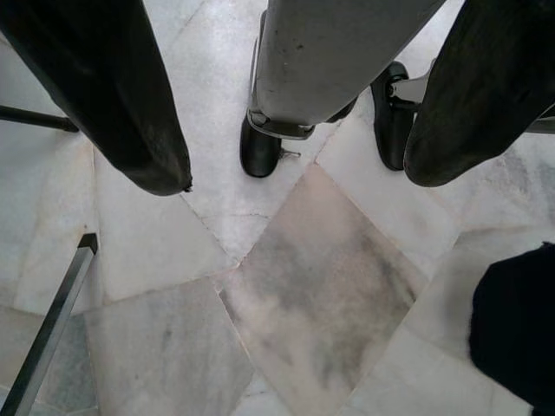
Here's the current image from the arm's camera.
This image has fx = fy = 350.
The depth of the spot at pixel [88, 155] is 573 mm.
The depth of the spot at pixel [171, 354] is 582 mm.
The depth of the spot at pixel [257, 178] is 597 mm.
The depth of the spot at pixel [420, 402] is 628 mm.
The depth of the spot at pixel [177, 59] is 581 mm.
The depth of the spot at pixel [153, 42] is 76 mm.
